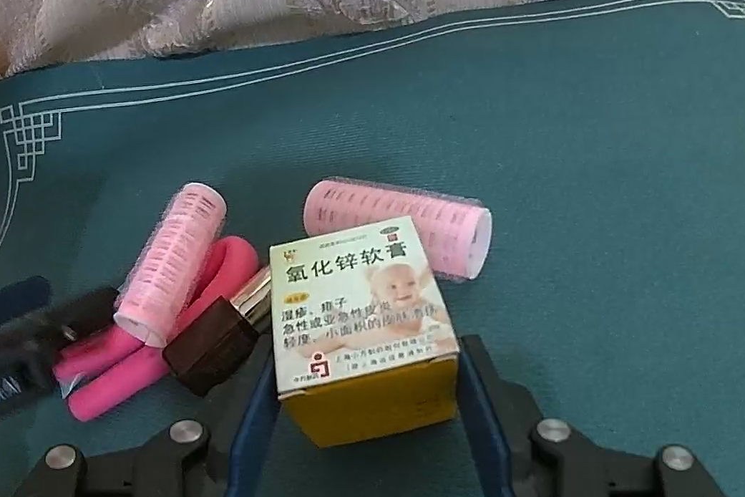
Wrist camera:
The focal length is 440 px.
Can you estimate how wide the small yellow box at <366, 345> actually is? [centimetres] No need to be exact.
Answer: 4 centimetres.
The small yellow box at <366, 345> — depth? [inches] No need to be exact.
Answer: 4 inches.
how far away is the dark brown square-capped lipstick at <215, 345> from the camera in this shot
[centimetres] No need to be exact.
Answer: 15 centimetres.
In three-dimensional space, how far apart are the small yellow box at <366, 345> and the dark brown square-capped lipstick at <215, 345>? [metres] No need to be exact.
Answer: 0.08 metres.
